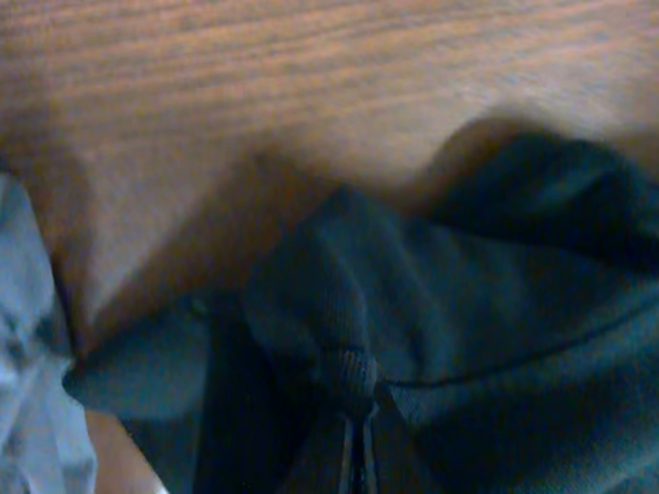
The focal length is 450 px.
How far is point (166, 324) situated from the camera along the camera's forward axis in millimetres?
157

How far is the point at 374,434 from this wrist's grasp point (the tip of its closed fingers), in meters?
0.026

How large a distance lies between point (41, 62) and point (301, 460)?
151mm

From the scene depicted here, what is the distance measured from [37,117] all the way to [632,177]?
0.206m

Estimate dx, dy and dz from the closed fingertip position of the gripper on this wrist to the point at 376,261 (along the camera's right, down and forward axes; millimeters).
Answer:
(10, -29, 57)

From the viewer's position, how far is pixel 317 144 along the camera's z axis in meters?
0.160

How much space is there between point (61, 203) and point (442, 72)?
5.55 inches

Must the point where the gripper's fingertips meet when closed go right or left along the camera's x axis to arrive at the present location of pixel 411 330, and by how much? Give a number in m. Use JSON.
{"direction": "right", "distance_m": 0.023}

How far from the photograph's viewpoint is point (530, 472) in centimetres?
15.7

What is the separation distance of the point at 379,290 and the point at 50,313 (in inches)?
4.57

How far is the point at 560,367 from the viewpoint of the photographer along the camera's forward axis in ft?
0.528

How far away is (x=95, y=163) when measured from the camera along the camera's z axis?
0.518 feet

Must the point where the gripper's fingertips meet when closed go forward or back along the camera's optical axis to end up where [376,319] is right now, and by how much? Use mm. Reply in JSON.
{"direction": "forward", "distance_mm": 59}

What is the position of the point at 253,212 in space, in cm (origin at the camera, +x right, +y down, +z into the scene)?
(-2.7, -1.3, 16.5)

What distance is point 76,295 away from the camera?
170 mm

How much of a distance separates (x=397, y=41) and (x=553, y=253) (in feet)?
0.312

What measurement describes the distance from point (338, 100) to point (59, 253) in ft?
0.371

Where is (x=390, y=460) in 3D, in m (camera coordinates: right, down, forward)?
(0.009, 0.030, 0.062)

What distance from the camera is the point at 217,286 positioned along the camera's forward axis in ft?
0.565

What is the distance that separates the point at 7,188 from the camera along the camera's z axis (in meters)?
0.147

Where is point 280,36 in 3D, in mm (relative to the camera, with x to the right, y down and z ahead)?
(-16, -70, 150)

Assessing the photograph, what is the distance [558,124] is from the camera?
16.2 centimetres
